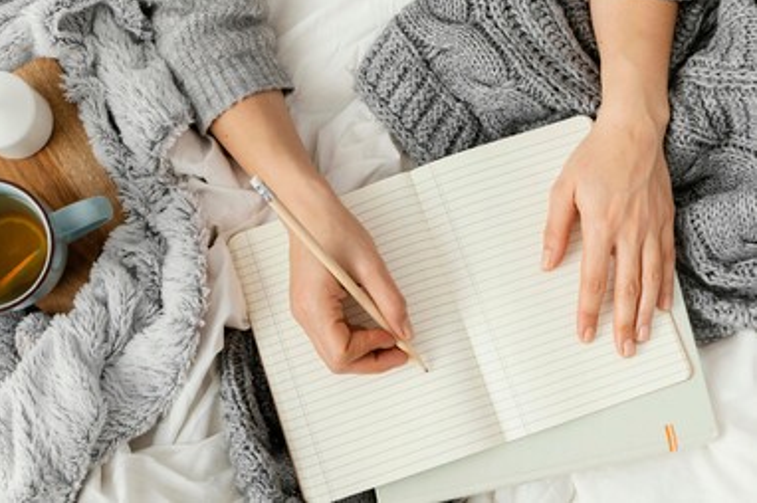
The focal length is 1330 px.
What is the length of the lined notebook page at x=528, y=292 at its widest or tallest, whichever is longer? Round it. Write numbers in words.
Twenty centimetres
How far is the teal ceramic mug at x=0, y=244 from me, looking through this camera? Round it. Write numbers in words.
Ninety centimetres
